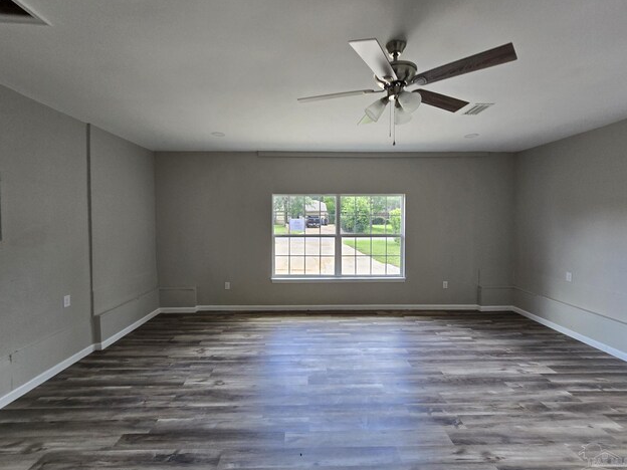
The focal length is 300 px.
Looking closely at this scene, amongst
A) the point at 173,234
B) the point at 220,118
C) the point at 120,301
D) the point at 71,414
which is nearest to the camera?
the point at 71,414

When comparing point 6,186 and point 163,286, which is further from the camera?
point 163,286

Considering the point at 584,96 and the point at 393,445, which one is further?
the point at 584,96

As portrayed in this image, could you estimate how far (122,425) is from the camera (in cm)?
216

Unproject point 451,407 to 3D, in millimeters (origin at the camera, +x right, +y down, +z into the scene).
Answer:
(1091, 1360, 2343)

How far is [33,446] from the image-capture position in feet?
6.44

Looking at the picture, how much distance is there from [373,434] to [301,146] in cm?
358

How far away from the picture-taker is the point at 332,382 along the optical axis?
271 centimetres

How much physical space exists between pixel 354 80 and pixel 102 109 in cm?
244

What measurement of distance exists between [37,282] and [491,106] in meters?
4.52

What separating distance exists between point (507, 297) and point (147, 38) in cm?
565

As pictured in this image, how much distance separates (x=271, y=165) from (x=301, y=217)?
972 mm

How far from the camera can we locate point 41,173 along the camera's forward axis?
2.78m

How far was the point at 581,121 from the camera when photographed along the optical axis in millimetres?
3198

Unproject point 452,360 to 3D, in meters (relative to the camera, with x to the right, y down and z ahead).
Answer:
(1.47, 1.32, 3.14)

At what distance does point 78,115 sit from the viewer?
309cm

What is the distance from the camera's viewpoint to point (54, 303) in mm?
2893

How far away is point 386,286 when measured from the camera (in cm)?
490

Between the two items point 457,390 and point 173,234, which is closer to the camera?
point 457,390

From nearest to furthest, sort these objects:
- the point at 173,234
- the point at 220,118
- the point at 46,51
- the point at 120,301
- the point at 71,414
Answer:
the point at 46,51, the point at 71,414, the point at 220,118, the point at 120,301, the point at 173,234

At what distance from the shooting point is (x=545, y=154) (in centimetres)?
423

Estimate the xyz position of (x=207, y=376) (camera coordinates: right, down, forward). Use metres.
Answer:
(-1.01, 1.35, 2.83)

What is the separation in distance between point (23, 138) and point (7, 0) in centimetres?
153
